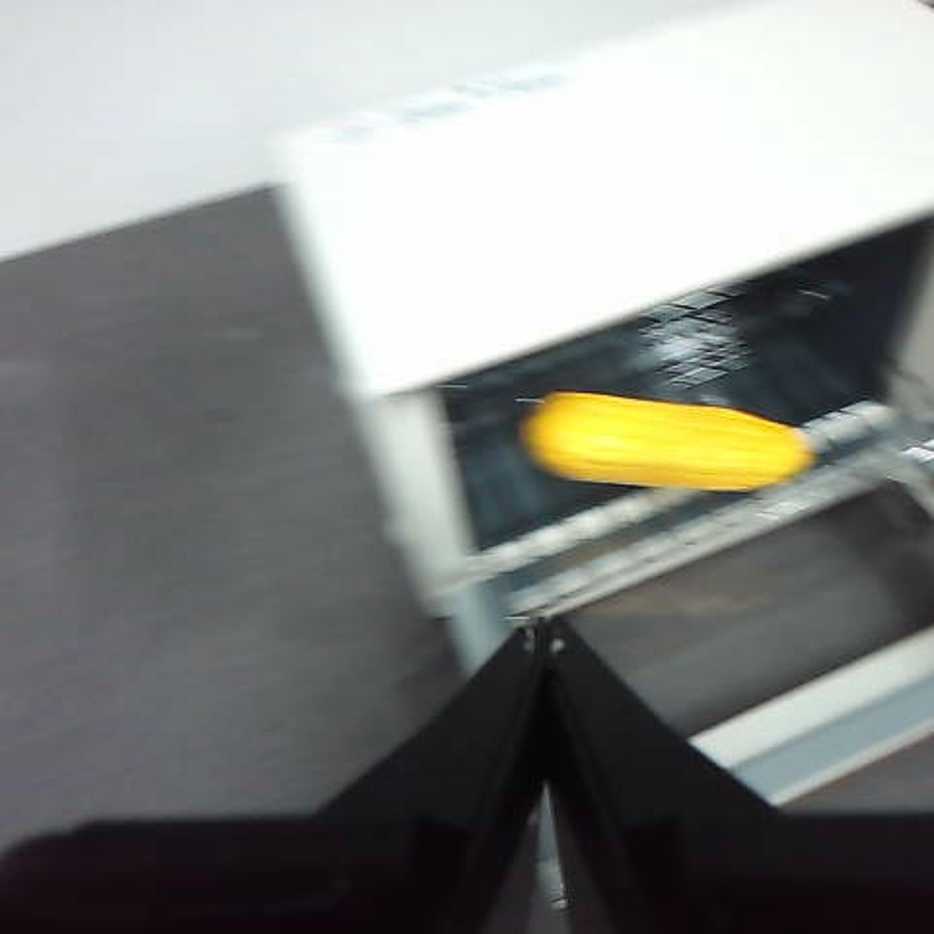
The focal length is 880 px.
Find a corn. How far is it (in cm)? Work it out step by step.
Location: (604, 438)
Opposite edges: (521, 430), (812, 460)
Size in the image = sqrt((812 - 521)^2 + (460 - 430)^2) = 293 px
Physical size: about 14.1 cm
Distance from the camera = focal length * physical size / size in the image = 880 * 14.1 / 293 = 42.3 cm
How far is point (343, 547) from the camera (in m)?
0.535
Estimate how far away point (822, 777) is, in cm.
38.2
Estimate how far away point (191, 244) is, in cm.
74.3
